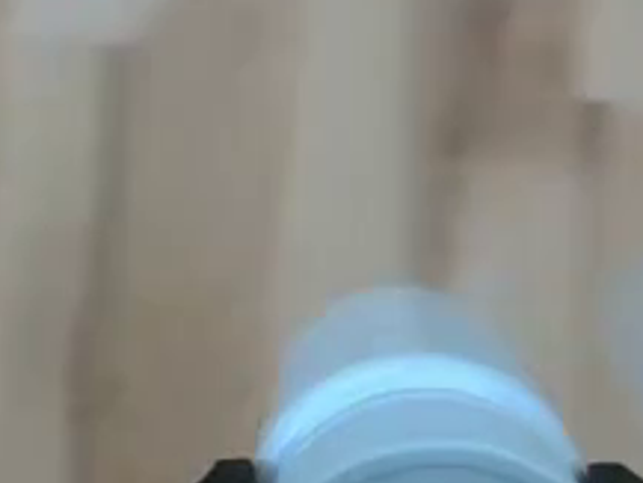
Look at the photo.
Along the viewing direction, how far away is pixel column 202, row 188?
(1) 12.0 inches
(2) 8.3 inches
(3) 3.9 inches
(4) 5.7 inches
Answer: 1
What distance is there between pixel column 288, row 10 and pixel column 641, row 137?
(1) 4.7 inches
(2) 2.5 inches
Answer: 1
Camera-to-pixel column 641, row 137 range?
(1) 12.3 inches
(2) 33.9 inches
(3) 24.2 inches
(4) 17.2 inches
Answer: 1
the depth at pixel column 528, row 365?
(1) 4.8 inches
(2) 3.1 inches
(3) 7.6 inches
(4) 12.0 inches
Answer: 4
